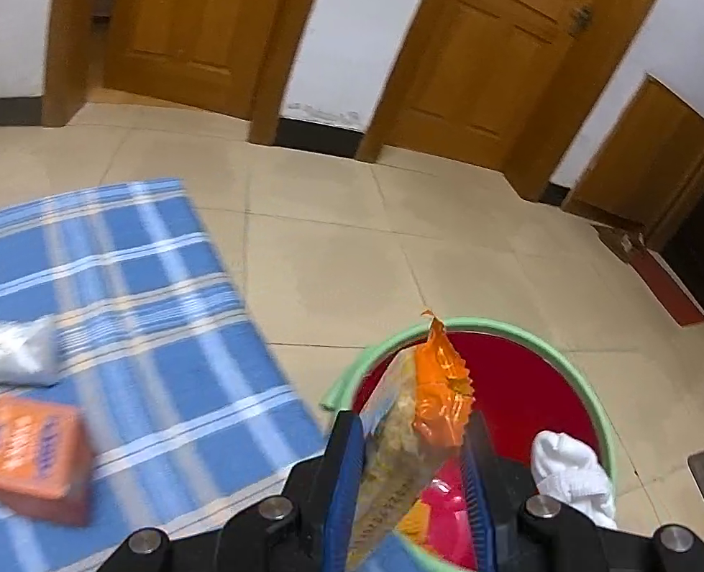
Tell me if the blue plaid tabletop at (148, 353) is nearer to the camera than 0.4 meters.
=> yep
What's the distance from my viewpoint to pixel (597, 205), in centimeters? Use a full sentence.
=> Seen from the camera, pixel (597, 205) lies at a depth of 215.7 centimeters.
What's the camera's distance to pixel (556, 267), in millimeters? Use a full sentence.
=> From the lens, pixel (556, 267) is about 1664 millimeters away.
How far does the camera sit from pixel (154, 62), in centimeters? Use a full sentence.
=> The distance between the lens and pixel (154, 62) is 160.5 centimeters.
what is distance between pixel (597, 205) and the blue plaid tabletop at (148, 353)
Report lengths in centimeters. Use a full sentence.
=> The real-world distance between pixel (597, 205) and the blue plaid tabletop at (148, 353) is approximately 246.1 centimeters.
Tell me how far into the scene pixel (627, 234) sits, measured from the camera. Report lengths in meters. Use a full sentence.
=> Pixel (627, 234) sits 2.042 meters from the camera.
